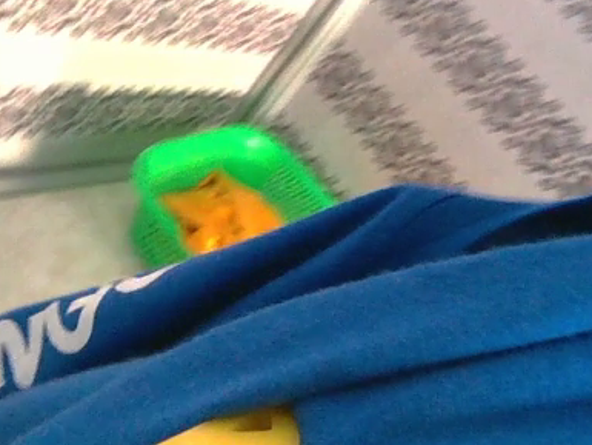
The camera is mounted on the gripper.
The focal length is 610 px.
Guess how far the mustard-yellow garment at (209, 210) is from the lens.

Somewhere near 716 mm.

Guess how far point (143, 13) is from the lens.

Somewhere near 578 mm.

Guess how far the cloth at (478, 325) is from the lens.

Somewhere near 74 mm.

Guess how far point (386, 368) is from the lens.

Somewhere near 77 mm.

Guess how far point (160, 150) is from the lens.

Somewhere near 634 mm.

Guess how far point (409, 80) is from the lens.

Somewhere near 716 mm.

